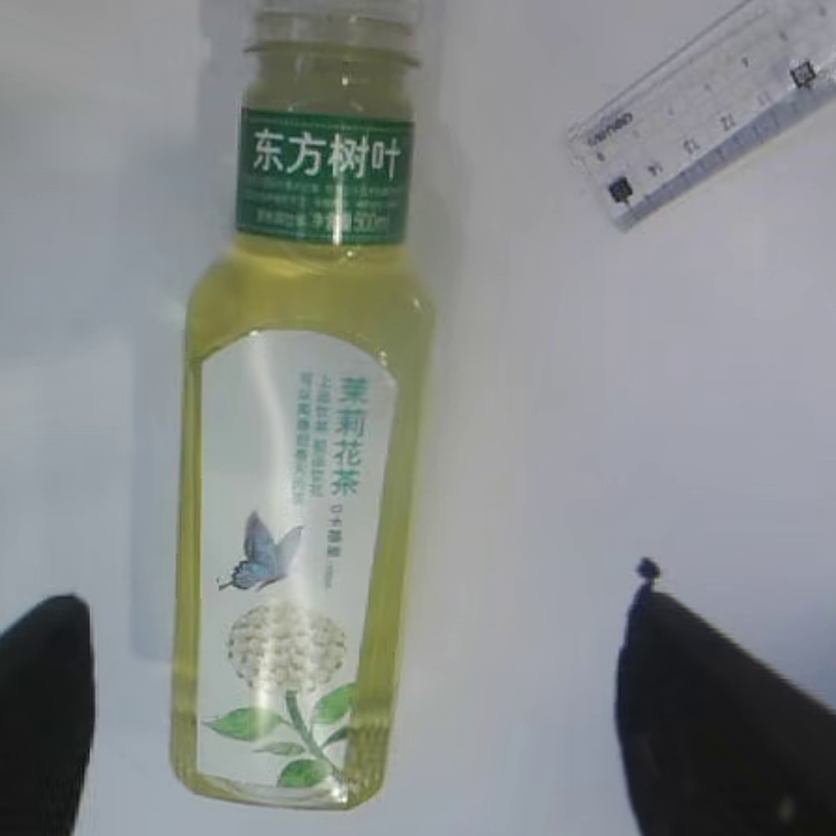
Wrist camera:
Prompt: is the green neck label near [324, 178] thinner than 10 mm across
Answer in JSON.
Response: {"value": false}

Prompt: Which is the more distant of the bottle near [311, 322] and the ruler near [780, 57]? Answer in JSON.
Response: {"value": "ruler"}

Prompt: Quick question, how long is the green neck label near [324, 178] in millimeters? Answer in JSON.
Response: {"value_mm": 38}

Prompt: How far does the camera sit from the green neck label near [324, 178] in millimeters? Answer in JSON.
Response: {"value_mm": 199}

